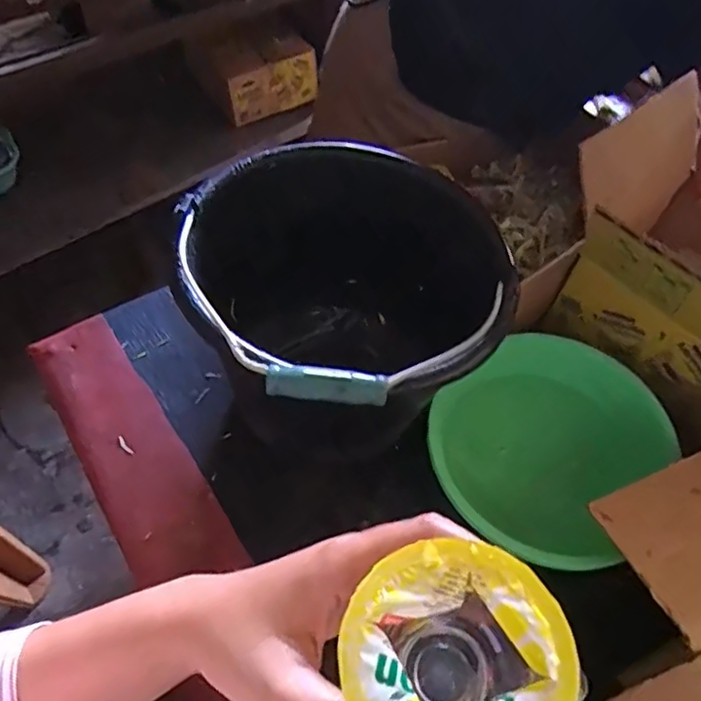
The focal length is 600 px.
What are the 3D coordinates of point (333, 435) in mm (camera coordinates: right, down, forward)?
(-17, 86, 607)

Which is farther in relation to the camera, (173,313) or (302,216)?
(173,313)

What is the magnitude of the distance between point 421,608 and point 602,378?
0.48 meters

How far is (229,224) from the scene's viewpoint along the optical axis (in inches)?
22.49

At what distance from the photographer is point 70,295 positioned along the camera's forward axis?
1.40 meters

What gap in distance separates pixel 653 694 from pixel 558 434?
0.25 m

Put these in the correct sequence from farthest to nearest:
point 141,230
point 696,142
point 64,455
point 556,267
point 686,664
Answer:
point 141,230 → point 64,455 → point 696,142 → point 556,267 → point 686,664

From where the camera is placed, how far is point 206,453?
62.2 centimetres

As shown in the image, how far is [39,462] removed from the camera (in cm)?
123.9

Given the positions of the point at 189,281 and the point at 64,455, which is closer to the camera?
the point at 189,281

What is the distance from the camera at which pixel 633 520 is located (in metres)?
0.49

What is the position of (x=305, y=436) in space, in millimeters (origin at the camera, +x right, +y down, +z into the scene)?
(-46, 88, 610)

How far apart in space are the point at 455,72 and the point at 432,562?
69.0cm

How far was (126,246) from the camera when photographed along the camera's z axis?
1428mm

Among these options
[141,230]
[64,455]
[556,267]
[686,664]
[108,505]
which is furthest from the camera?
[141,230]

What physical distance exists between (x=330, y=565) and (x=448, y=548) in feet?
0.15

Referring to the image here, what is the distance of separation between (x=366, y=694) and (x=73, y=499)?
120.7cm

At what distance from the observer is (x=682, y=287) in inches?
20.70

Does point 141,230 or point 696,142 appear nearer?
point 696,142

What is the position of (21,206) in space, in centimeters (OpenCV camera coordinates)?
(-69.2, -30.2, 126.0)

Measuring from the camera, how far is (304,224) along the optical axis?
0.59 m

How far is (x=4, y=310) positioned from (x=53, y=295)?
0.344 feet

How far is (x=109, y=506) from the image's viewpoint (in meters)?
0.58
